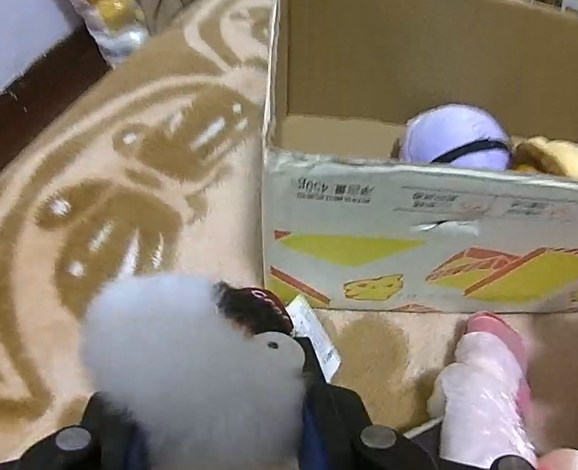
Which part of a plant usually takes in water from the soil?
The roots
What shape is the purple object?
Round, like a ball
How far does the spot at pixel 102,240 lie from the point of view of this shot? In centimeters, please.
Approx. 26.2 cm
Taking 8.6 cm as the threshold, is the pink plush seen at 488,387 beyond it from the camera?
Yes
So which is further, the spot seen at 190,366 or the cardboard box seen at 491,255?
The cardboard box
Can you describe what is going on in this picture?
A gripper is at a fluffy white item on a brown and tan patterned fabric, with a pink and white item nearby and an open container holding a few colorful things.
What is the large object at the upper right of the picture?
It is an open cardboard box with printing on its side.
